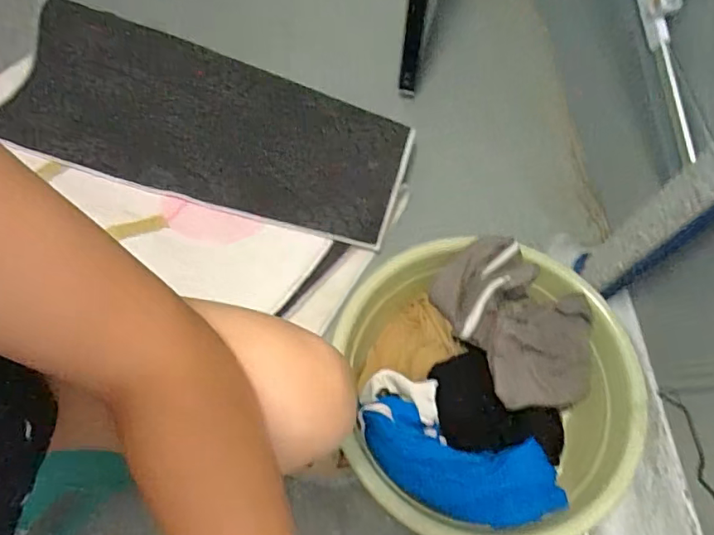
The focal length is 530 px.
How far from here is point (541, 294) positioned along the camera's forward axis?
72.3cm

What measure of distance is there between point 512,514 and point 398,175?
52.6cm

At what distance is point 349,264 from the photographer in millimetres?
888

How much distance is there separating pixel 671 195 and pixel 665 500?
1.419 ft

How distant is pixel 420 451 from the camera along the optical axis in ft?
2.134

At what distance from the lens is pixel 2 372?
27.3 cm

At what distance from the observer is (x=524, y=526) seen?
2.038 feet

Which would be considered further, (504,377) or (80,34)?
(80,34)

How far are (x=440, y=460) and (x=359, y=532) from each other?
0.177 m

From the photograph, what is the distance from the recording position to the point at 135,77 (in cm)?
97.0

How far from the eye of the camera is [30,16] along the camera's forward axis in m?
0.990

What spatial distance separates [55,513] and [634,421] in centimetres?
74.8

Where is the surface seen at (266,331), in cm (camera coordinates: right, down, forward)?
(-6.4, 4.5, 36.9)

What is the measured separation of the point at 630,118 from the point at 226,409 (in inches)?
34.53

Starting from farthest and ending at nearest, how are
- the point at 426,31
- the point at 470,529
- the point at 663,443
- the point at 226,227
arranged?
the point at 426,31 > the point at 226,227 > the point at 663,443 > the point at 470,529

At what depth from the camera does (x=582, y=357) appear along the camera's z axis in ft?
2.205

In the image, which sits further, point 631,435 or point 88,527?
point 88,527

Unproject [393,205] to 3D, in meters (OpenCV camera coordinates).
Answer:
(0.062, -0.105, 0.899)

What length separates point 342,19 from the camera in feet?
4.736

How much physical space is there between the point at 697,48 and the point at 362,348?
2.161 feet

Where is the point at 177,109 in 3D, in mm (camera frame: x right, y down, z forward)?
(-330, -290, 968)

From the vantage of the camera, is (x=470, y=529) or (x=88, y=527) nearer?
(x=470, y=529)

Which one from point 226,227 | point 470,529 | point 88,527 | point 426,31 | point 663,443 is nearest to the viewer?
point 470,529
